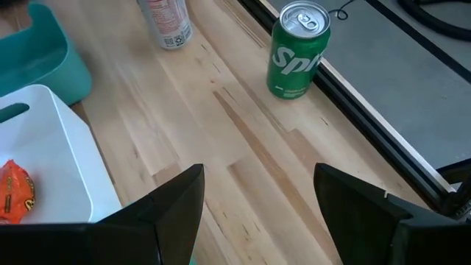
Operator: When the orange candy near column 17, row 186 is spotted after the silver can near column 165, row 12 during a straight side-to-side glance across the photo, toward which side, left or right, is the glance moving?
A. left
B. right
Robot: A
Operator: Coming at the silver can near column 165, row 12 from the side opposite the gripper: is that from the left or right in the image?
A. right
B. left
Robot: B
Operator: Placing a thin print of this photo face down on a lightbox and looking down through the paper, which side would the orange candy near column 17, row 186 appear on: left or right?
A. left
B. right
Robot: B
